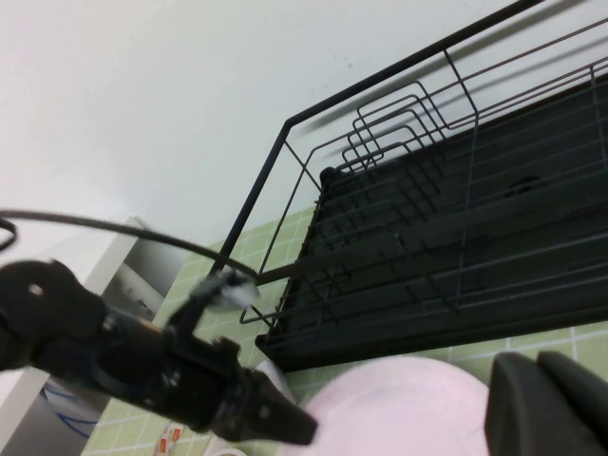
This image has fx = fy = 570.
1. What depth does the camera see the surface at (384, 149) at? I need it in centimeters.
70.7 cm
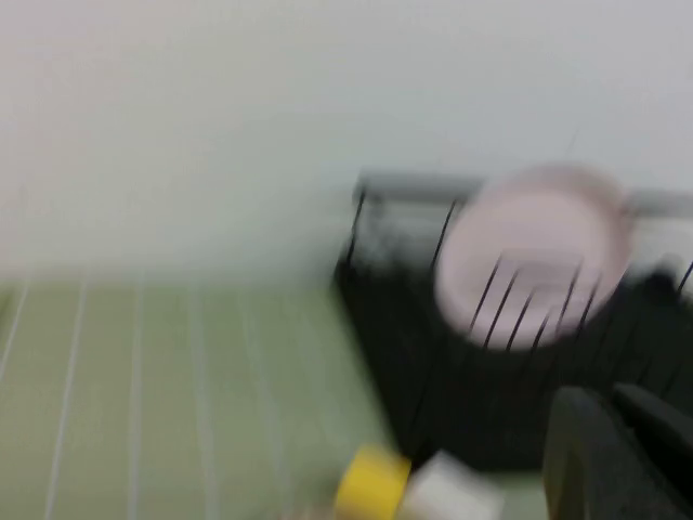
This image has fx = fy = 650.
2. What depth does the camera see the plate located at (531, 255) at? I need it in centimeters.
60.7 cm
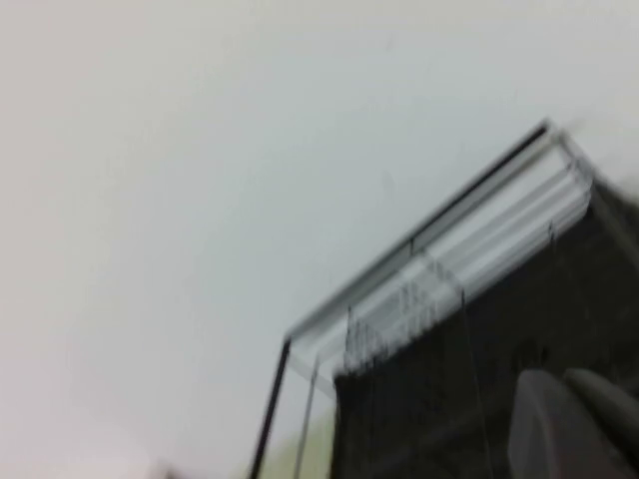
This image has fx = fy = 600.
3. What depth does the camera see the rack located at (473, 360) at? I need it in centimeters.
59.3 cm
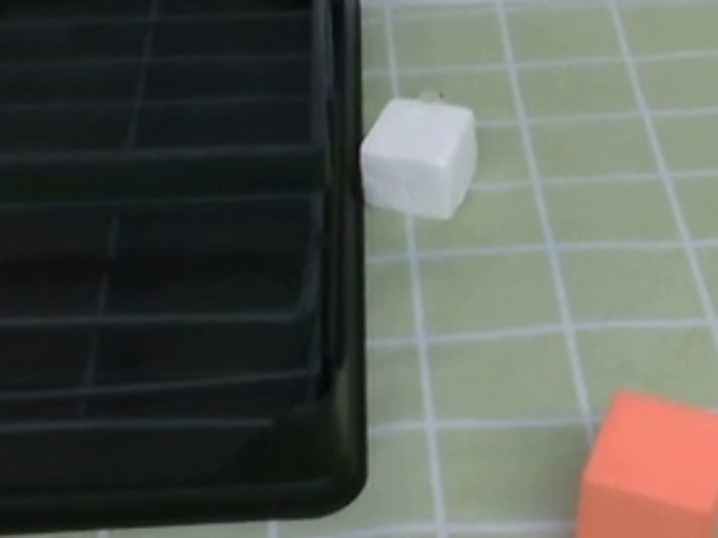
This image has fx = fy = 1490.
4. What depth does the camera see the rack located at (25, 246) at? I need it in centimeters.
48.3 cm
